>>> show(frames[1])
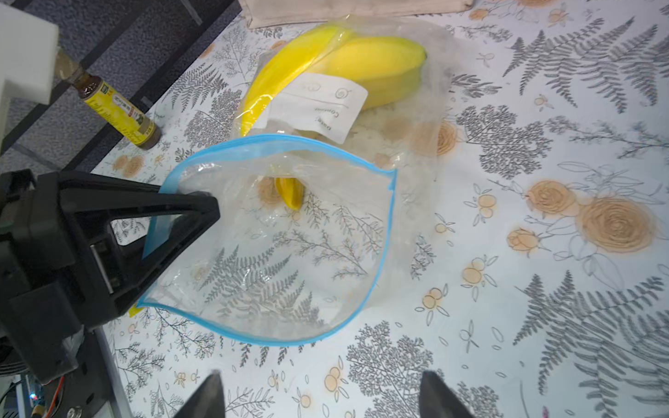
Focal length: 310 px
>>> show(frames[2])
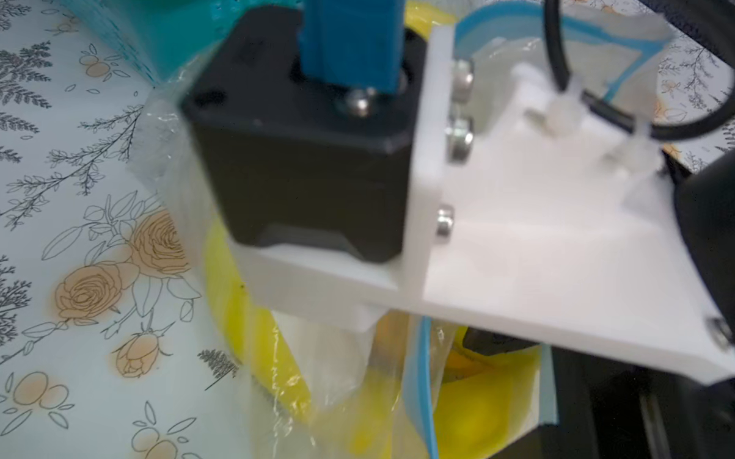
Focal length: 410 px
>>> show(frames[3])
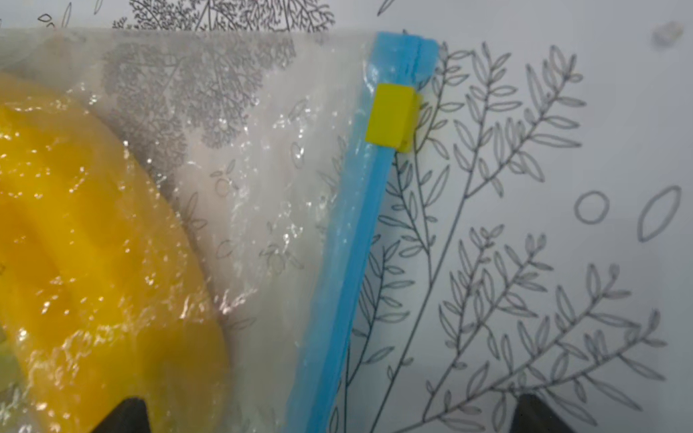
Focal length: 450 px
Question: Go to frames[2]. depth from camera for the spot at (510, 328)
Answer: 7 cm.

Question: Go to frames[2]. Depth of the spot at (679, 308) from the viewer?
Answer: 7 cm.

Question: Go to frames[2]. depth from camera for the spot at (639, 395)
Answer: 8 cm.

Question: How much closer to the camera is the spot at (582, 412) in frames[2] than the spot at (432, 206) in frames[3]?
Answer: 3 cm.

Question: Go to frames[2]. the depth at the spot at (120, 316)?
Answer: 21 cm.

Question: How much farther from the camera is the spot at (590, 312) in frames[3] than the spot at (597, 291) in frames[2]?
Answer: 3 cm.

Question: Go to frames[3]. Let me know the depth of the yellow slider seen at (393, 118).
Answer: 10 cm.

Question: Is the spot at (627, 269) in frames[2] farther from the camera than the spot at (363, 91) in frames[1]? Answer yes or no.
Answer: No.

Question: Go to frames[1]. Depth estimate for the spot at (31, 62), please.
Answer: 12 cm.

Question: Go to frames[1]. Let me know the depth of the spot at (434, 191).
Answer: 28 cm.

